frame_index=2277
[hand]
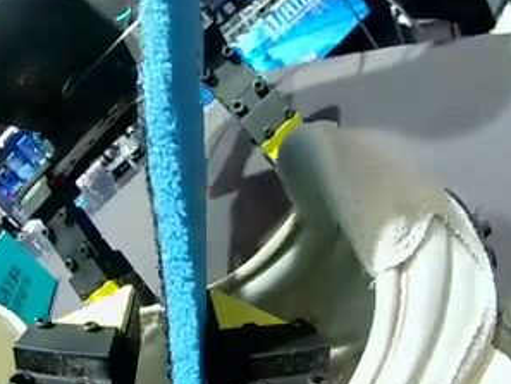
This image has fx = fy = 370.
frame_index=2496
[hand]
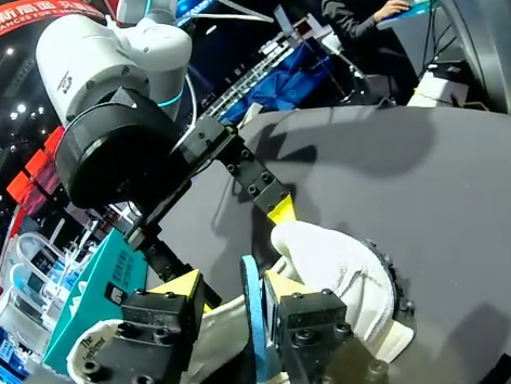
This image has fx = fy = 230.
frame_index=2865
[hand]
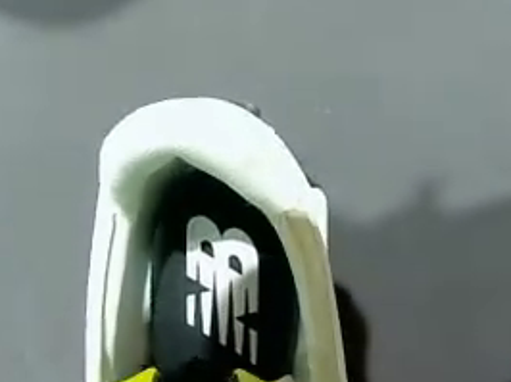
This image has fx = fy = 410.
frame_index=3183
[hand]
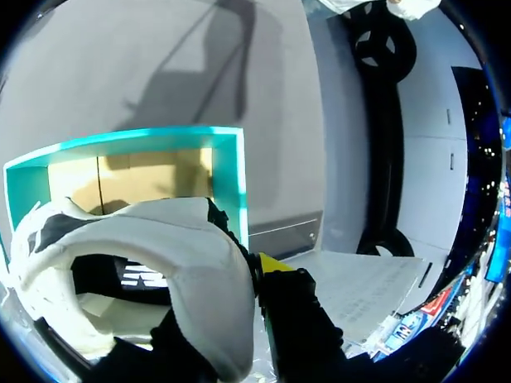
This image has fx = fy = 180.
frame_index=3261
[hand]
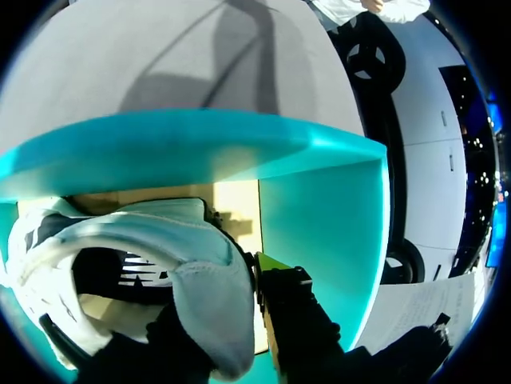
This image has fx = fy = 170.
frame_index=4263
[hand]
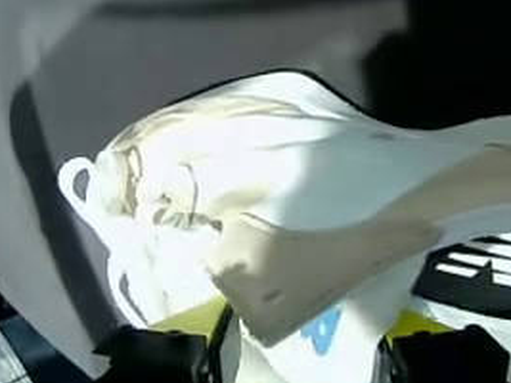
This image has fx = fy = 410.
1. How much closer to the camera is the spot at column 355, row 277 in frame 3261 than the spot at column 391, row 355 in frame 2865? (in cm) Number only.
11.6
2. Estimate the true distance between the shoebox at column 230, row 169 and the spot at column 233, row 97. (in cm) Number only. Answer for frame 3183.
18.3
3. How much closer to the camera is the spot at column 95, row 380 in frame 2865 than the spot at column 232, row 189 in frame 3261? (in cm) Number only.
6.6
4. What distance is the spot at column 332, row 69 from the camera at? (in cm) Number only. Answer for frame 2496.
221.4
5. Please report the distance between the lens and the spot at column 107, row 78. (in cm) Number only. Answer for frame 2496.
14.4
